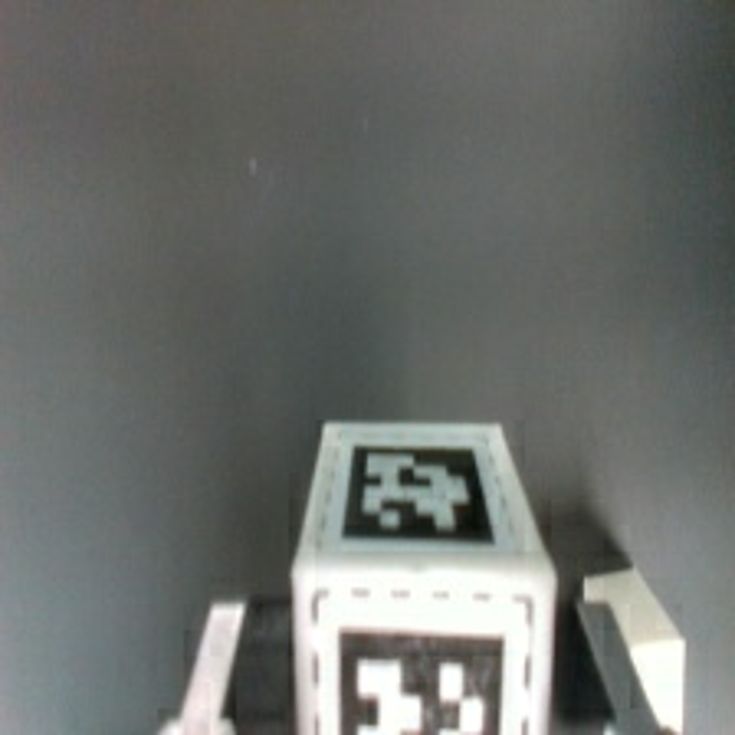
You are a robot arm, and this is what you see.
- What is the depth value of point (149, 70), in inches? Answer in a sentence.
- Point (149, 70) is at a depth of 6.6 inches.
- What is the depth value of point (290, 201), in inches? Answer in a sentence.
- Point (290, 201) is at a depth of 6.9 inches.
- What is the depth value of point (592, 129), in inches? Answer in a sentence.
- Point (592, 129) is at a depth of 7.0 inches.
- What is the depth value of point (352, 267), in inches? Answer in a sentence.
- Point (352, 267) is at a depth of 7.1 inches.
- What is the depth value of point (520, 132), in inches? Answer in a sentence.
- Point (520, 132) is at a depth of 7.0 inches.
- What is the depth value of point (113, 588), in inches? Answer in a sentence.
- Point (113, 588) is at a depth of 7.5 inches.
